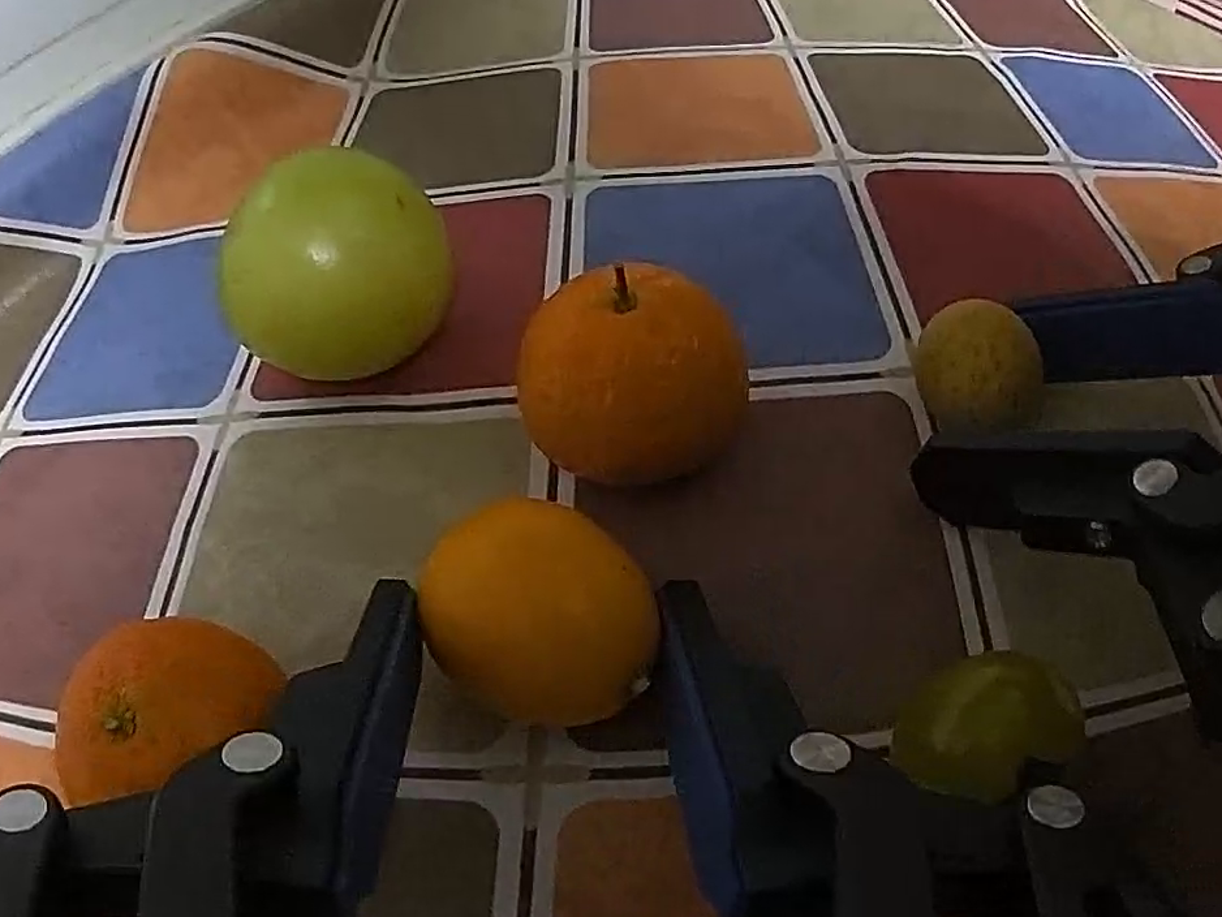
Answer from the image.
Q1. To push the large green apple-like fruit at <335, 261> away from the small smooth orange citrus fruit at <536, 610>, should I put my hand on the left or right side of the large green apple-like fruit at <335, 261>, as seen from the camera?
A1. Right.

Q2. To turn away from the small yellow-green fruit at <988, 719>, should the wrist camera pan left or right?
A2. Left.

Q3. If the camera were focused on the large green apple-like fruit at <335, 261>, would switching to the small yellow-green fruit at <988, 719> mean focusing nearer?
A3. Yes.

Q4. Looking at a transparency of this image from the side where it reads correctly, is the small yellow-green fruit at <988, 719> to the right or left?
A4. Right.

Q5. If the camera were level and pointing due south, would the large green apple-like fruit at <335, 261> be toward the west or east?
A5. East.

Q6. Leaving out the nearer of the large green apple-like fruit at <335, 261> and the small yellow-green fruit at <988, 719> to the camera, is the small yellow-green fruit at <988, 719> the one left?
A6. No.

